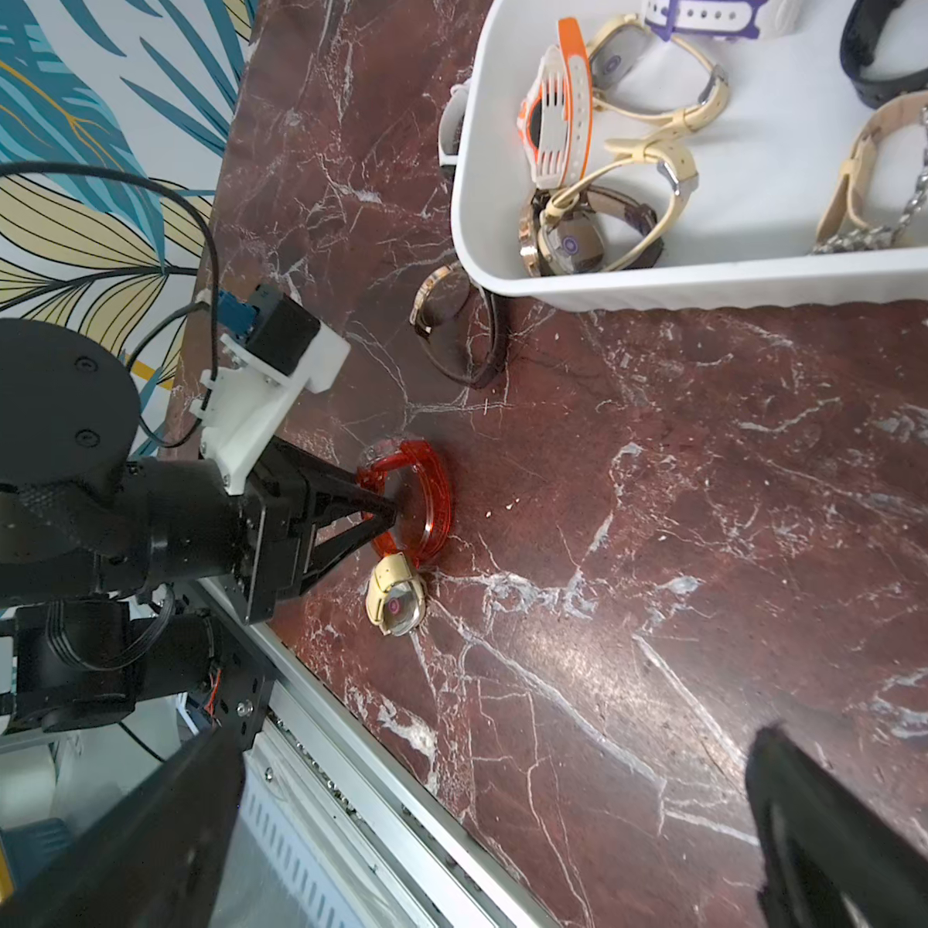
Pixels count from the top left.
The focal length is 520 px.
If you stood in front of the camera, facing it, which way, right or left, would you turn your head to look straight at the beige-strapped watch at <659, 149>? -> left
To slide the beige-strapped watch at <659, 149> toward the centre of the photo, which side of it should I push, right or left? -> right
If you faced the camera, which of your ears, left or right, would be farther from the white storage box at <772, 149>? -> right
